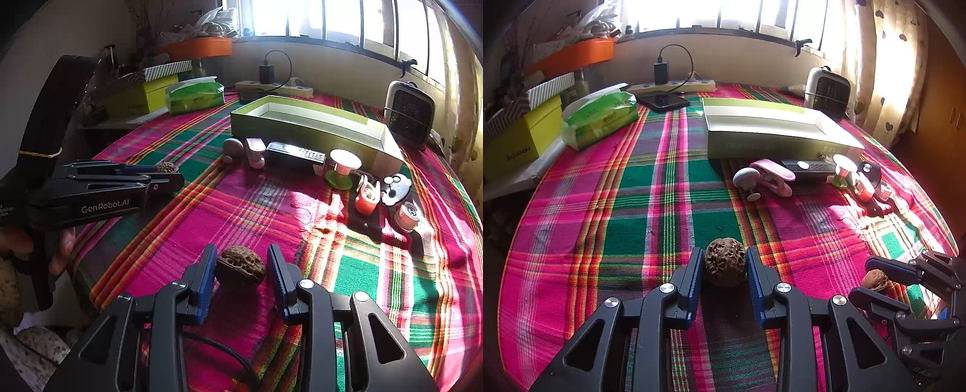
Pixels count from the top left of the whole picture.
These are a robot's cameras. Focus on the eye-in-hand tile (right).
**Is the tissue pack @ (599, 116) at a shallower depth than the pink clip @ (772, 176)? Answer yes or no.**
no

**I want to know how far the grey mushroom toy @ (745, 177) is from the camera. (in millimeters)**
165

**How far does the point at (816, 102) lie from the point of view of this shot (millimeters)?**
352

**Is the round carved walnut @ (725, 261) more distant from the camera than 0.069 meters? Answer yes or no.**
yes

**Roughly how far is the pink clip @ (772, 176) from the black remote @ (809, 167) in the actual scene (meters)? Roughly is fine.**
0.05

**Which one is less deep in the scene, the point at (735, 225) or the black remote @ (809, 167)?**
point at (735, 225)

